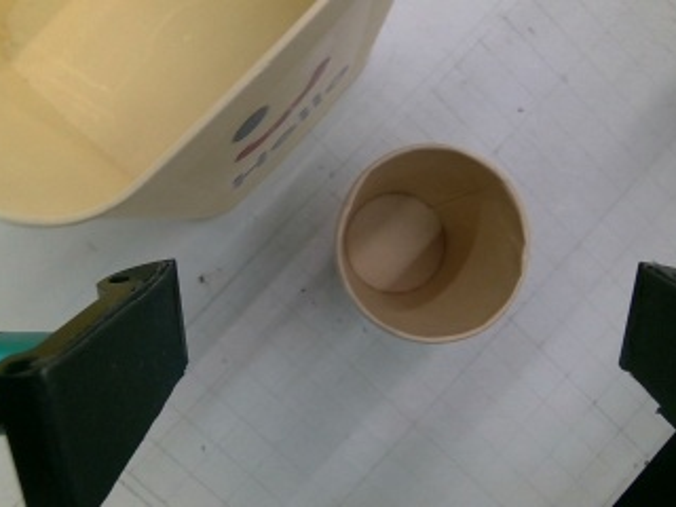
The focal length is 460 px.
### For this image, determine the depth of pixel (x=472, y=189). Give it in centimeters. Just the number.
18.9

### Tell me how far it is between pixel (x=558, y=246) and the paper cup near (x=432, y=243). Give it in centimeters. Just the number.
7.5

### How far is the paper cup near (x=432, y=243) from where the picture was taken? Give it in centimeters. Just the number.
24.6

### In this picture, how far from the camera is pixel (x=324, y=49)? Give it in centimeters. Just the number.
13.5

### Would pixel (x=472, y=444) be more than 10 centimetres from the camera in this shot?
yep

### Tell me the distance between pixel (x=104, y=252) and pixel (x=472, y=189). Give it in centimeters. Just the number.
18.2

